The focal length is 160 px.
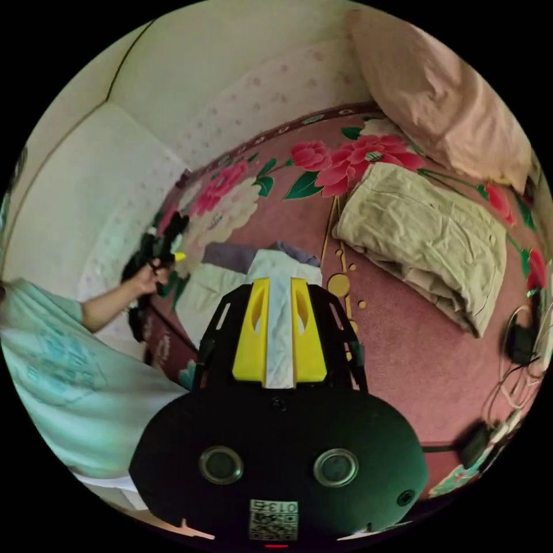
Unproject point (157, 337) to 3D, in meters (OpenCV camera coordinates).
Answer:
(-0.605, 0.278, 0.649)

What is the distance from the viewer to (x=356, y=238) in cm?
30.1

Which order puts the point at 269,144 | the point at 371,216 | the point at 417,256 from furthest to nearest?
the point at 269,144 → the point at 371,216 → the point at 417,256

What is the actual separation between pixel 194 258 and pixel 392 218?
78.5 centimetres

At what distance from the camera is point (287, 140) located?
2.756 ft

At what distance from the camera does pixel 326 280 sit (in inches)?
14.09

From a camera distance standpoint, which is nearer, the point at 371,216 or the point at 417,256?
the point at 417,256

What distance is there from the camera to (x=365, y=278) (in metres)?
0.313

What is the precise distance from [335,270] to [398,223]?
0.562 ft

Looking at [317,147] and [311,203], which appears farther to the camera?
[317,147]

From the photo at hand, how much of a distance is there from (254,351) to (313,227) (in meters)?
0.434

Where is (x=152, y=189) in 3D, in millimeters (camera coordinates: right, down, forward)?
(-1675, -1233, 1550)

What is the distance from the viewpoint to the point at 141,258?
959 millimetres

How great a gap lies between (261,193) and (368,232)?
55.0cm

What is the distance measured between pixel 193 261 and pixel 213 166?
153.9 cm

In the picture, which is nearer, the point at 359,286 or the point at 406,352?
the point at 406,352

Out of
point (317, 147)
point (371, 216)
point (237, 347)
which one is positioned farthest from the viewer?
point (317, 147)

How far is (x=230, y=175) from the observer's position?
1015 mm

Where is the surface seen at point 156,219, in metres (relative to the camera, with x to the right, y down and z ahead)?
(-1.599, -0.835, 1.685)

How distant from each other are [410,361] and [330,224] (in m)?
0.375

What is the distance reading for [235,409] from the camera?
0.043 m

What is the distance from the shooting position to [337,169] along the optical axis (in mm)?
494

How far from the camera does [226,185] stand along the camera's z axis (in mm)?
968
